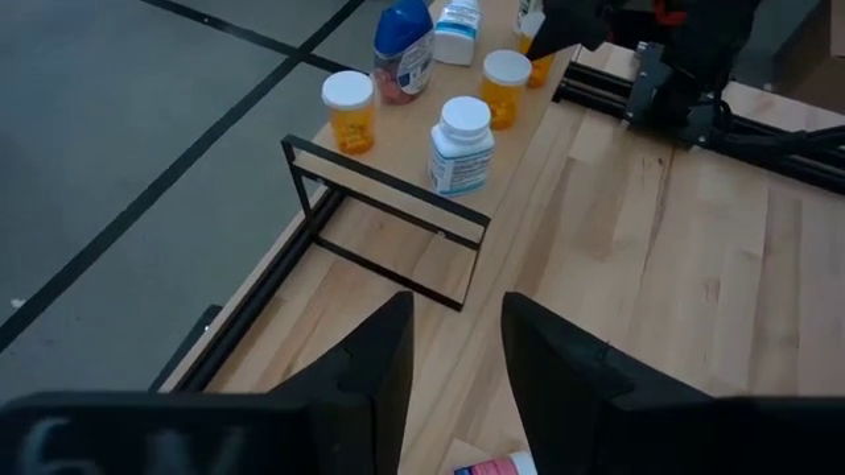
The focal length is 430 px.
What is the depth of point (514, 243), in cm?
54.8
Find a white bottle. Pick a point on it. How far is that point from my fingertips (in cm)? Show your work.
Where the fingertips would meet: at (465, 316), depth ≈ 11.0 cm
White bottle: at (462, 136), depth ≈ 33.6 cm
Forward = object depth − fingertip depth = 33.6 − 11.0 = 22.6 cm
Right of the fingertips ≈ 1.9 cm
Down from the fingertips ≈ -10.2 cm
Total distance = √(forward² + right² + down²) = √(22.6² + 1.9² + (-10.2)²) = 24.9 cm
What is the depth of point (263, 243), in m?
1.489
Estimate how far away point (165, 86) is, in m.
1.884
